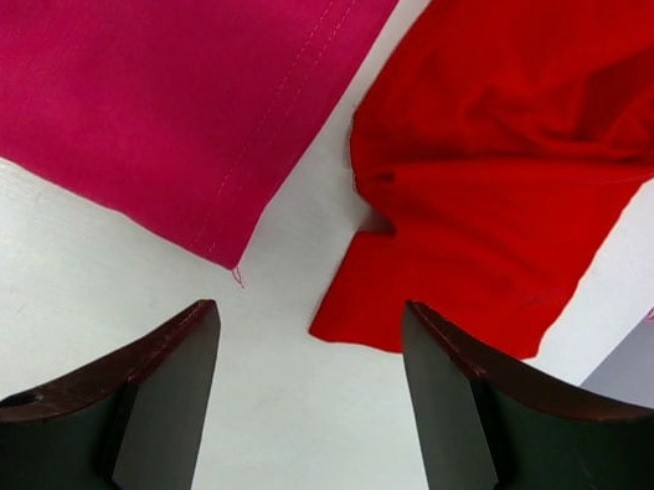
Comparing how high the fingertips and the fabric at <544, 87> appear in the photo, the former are lower.
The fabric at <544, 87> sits 128 mm from the gripper's fingertips.
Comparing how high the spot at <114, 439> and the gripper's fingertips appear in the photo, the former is lower.
